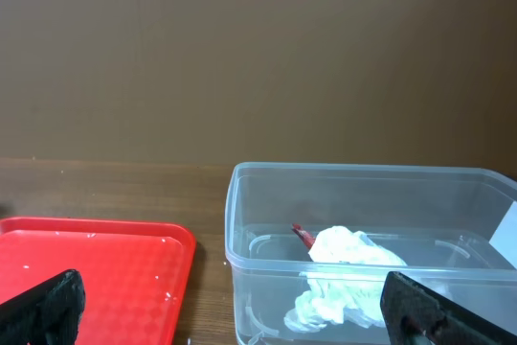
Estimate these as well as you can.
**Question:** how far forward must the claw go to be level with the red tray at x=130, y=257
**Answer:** Around 23 cm

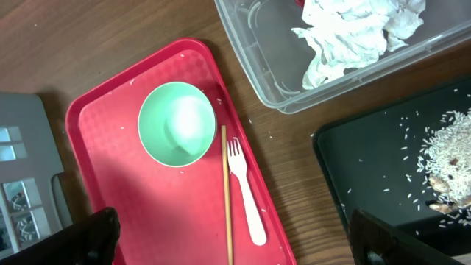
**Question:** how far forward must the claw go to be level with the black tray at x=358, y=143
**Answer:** Around 21 cm

